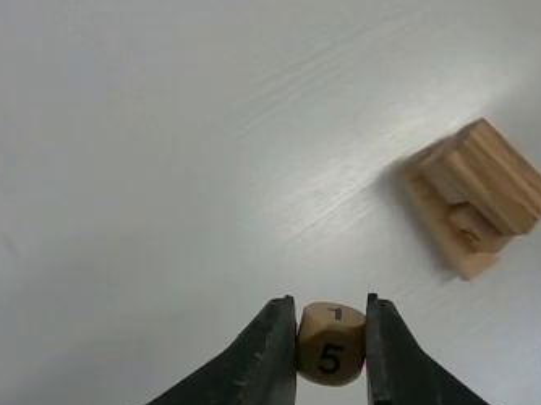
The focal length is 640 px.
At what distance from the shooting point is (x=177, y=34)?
0.40 metres

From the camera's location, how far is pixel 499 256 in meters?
0.40

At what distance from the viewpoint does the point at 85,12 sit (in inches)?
15.47

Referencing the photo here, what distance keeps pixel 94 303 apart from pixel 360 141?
18.6 centimetres

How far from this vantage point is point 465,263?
374 mm

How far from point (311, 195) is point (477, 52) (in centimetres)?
14.7

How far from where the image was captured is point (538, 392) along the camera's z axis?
0.40 meters

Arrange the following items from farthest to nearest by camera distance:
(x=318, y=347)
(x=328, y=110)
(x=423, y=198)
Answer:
(x=328, y=110) > (x=423, y=198) > (x=318, y=347)

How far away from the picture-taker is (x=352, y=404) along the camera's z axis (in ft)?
1.27

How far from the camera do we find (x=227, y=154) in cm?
39.3

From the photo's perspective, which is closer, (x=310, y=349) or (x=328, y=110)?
(x=310, y=349)

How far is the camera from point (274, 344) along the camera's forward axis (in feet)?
0.37

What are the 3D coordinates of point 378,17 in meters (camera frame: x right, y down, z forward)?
(0.070, -0.119, 0.407)

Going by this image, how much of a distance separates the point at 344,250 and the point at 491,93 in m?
0.14

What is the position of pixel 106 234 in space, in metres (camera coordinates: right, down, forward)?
(-0.094, 0.019, 0.385)

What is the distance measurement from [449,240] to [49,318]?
0.24 m

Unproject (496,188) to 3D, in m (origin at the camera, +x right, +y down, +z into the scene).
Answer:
(0.117, -0.007, 0.318)

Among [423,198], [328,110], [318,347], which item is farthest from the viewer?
[328,110]

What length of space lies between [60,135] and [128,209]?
0.187 feet

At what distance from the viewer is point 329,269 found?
39.3 cm

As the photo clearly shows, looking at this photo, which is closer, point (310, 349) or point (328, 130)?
point (310, 349)

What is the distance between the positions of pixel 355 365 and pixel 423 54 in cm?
31.0

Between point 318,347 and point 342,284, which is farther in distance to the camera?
point 342,284
